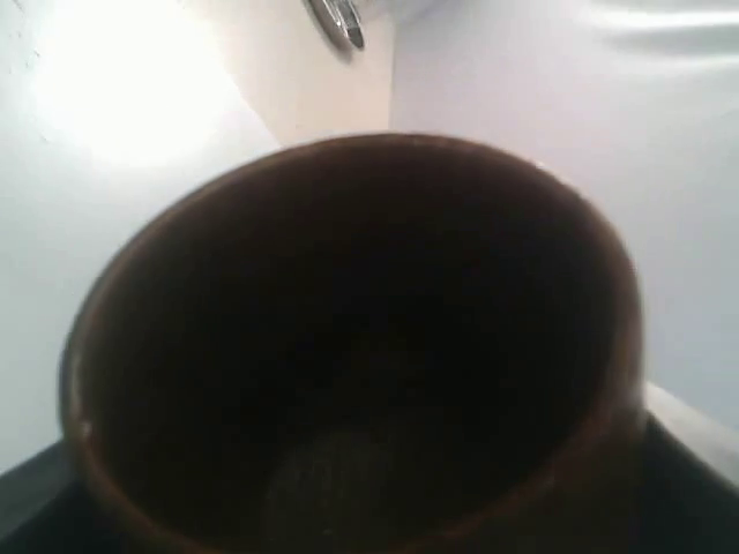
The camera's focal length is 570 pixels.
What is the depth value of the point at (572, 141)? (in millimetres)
948 mm.
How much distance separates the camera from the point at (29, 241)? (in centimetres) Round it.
43 cm.
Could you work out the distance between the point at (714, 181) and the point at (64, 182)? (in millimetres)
763 mm.
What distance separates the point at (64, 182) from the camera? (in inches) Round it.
19 in.
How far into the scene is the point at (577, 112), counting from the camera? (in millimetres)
976 mm.
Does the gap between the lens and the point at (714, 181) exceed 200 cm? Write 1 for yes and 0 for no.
0
